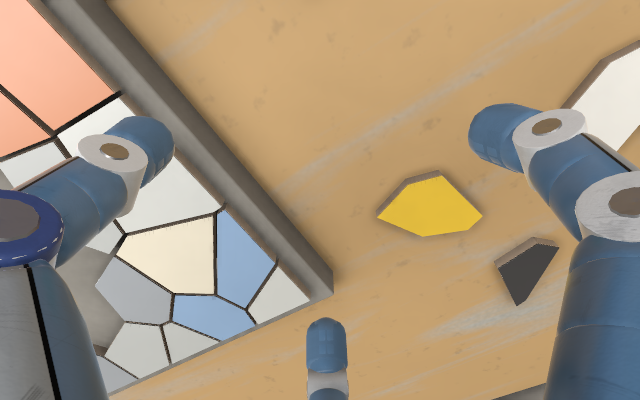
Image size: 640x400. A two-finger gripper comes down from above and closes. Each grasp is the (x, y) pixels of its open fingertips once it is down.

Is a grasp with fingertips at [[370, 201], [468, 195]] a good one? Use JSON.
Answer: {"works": false, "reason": "slips"}

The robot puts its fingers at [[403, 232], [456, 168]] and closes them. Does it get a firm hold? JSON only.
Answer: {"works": true}

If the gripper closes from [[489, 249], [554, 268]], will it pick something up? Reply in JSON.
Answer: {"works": true}

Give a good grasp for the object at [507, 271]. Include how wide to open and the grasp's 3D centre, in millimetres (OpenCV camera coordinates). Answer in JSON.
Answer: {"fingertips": [[480, 264], [548, 273]], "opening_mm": 66, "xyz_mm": [178, 63, 336]}

